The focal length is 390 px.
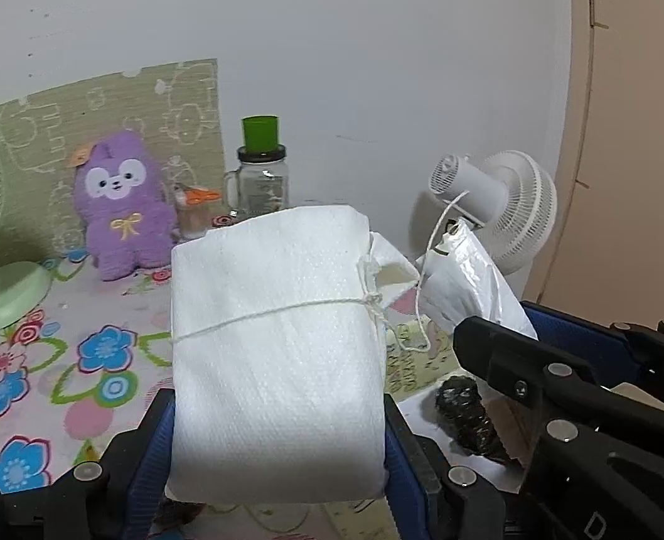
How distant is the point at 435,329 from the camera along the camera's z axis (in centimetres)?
29.3

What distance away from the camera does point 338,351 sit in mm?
100

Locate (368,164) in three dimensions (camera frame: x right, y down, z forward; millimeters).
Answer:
(80, -219, 787)

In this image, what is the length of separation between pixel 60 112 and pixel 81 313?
1.051ft

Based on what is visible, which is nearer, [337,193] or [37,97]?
[37,97]

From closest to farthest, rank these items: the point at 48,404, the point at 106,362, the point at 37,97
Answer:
the point at 48,404, the point at 106,362, the point at 37,97

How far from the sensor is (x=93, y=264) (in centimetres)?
51.9

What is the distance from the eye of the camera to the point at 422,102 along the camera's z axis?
0.775 metres

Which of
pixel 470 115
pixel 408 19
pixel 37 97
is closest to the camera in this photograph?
pixel 37 97

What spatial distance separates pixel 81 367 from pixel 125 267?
0.181 metres

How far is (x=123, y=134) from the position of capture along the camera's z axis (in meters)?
0.509

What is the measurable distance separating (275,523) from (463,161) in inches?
27.23

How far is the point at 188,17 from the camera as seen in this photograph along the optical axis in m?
0.483

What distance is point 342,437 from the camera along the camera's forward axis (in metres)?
0.093

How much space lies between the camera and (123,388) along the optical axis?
32.3 centimetres

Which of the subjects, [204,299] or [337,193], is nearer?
[204,299]

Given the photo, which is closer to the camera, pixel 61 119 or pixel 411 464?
pixel 411 464

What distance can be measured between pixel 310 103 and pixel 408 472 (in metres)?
0.682

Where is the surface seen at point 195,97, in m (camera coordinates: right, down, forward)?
(-0.211, -0.285, 0.556)

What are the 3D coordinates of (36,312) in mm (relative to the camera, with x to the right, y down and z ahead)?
(-397, 52, 409)

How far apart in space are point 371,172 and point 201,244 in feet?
2.368

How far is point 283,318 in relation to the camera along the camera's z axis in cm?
10.3

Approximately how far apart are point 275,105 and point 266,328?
2.019ft
